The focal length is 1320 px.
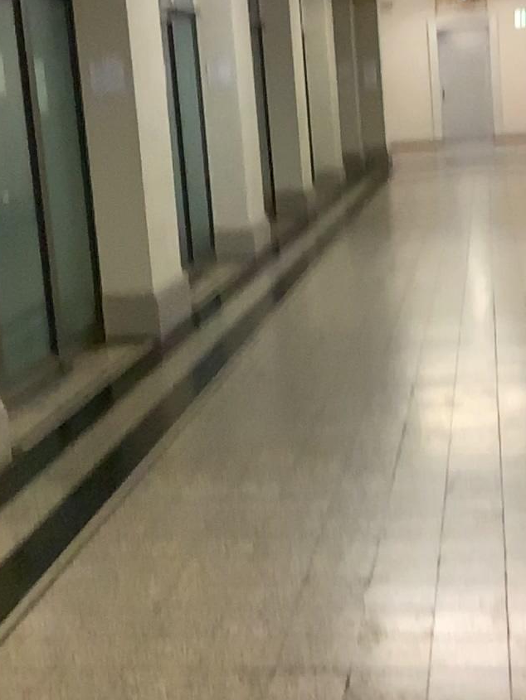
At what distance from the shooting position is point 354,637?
3.60m

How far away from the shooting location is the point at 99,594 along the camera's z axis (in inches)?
159

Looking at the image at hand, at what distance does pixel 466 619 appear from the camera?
3658 millimetres

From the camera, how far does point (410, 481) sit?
4.80 meters

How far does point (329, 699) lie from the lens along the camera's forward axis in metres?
3.26
